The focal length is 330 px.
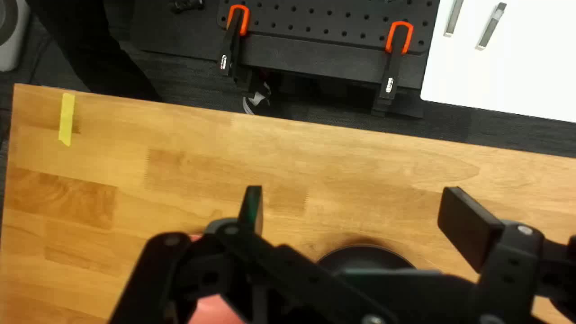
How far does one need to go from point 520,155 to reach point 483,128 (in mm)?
811

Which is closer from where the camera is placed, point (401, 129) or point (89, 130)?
point (89, 130)

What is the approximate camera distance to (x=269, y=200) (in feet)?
1.668

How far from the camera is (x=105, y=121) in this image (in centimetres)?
56.2

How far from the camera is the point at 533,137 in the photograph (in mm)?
1125

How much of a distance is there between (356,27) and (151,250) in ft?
1.471

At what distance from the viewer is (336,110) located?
4.059 ft

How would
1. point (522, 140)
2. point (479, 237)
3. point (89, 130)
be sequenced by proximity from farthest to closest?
point (522, 140)
point (89, 130)
point (479, 237)

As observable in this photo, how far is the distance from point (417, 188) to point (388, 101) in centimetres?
13.0

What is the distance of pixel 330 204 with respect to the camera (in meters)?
0.490

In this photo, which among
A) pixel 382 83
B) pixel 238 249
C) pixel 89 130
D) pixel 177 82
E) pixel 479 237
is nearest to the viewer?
pixel 238 249

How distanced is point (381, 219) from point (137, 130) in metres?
0.417

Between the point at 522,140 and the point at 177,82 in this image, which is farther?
the point at 177,82

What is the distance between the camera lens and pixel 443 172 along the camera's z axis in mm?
459

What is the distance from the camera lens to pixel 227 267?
0.113 meters

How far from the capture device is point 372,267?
1.467 feet

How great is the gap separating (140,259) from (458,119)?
1258mm

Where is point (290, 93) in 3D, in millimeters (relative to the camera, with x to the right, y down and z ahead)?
(3, -266, 1261)

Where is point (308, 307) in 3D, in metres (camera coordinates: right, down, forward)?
(0.004, 0.033, 0.076)

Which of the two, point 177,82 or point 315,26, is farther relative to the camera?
point 177,82

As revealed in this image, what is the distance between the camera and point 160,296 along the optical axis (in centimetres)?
8.4

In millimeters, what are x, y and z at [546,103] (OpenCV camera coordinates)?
(336, -78, 432)

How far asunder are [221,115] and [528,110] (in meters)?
0.430
